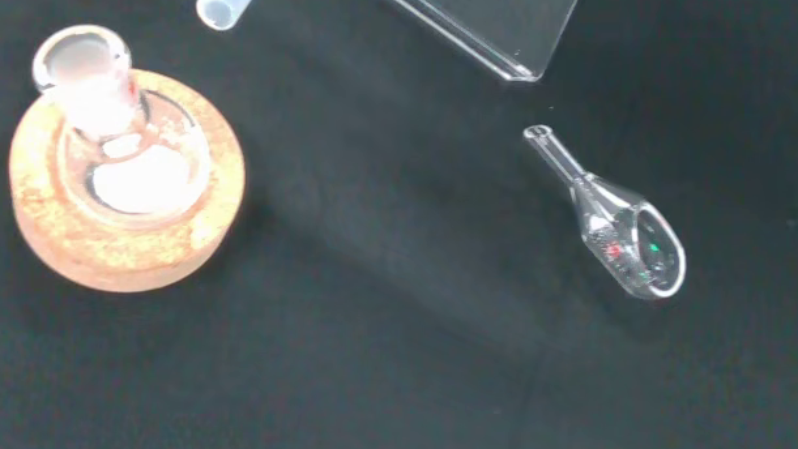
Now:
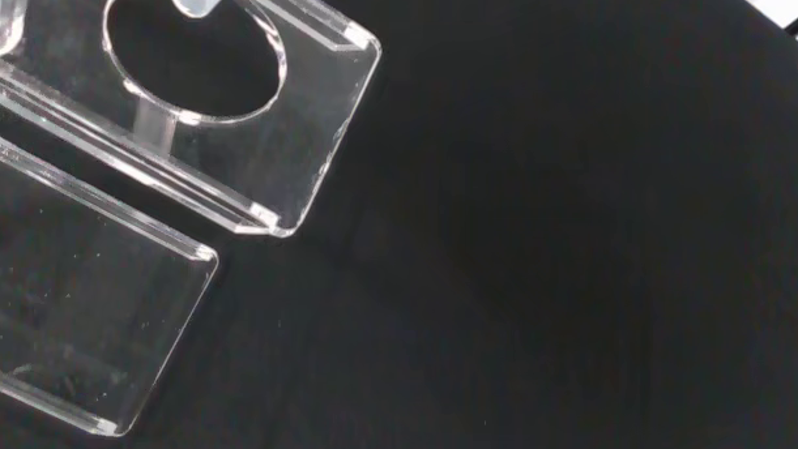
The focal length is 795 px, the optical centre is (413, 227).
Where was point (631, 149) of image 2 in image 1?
out of view
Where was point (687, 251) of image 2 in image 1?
out of view
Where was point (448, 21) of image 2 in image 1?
out of view
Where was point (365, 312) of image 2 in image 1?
[696, 35]
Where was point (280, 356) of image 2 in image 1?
[636, 53]
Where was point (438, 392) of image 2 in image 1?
[756, 108]
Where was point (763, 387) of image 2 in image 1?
out of view
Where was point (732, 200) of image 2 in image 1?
out of view
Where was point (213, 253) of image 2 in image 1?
out of view
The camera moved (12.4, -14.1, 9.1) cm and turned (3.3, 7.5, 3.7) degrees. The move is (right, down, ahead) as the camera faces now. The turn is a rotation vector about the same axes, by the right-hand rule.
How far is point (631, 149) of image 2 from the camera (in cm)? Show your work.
Same point in image 1: out of view, so can't triangulate
Depth by eye ≈ 59.1 cm
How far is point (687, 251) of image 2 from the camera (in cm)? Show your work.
Same point in image 1: out of view, so can't triangulate
Depth by eye ≈ 57.1 cm
